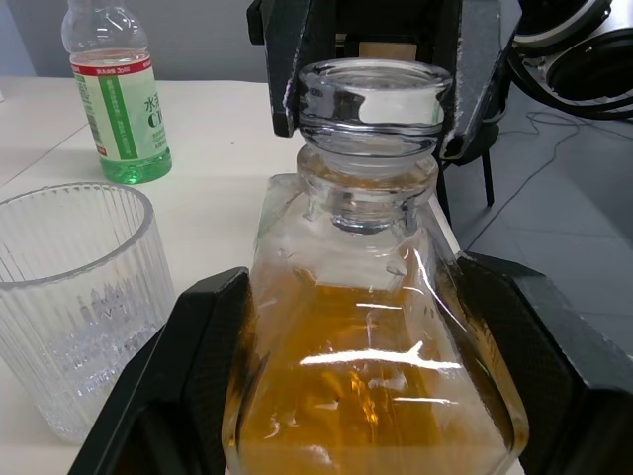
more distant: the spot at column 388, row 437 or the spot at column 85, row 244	The spot at column 85, row 244
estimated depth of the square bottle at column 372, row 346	0.08 metres
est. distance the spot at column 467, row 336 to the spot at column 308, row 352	0.03 metres
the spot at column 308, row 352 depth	0.08 metres
